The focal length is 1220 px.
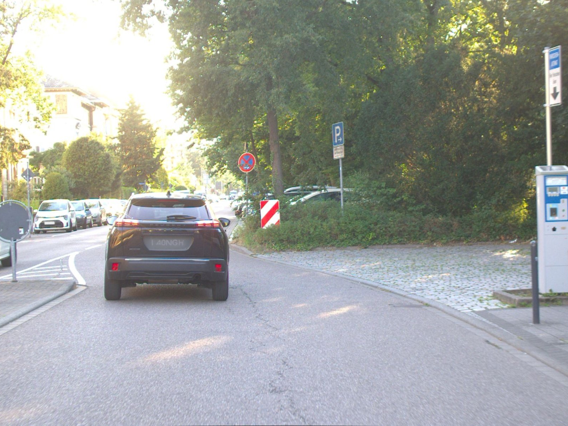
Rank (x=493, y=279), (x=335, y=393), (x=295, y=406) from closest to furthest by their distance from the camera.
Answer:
(x=295, y=406) → (x=335, y=393) → (x=493, y=279)

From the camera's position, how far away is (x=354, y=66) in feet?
123

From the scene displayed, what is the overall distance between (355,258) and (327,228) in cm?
424

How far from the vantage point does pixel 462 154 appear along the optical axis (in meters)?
32.4

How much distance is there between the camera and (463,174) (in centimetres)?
3203

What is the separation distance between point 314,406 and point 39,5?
221ft

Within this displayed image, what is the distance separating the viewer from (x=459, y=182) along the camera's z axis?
1263 inches

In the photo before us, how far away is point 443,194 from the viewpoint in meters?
32.6

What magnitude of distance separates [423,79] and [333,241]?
15.9ft

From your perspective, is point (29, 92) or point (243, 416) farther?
point (29, 92)

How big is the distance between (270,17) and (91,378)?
2158 centimetres

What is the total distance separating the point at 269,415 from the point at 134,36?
1114 inches

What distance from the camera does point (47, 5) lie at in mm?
70725

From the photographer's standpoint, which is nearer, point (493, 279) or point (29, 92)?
point (493, 279)

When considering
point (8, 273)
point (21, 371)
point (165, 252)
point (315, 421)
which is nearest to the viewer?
point (315, 421)

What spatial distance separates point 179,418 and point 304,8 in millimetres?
23073

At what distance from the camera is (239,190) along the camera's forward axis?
3269 cm

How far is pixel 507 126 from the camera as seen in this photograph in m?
31.6

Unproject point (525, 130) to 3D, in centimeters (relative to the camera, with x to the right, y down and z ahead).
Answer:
(620, -210, 3124)

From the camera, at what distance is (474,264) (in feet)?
79.9

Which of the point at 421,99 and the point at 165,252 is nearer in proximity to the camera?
the point at 165,252

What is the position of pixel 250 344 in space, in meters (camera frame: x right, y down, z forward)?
(-0.35, 1.34, 12.46)

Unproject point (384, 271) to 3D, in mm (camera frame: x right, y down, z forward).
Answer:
(1985, 1140, 24074)
